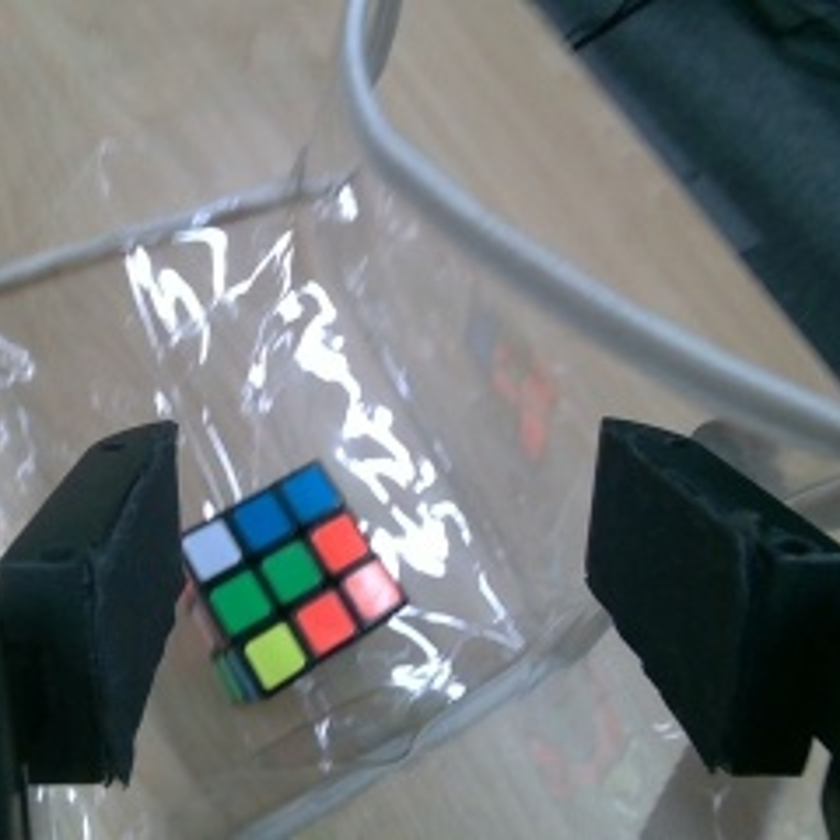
1. What is the distance between the camera and the colour cube near 295,586 in cm?
23.6 cm
2. open gripper how much for the colour cube near 295,586 in cm?
5.5 cm
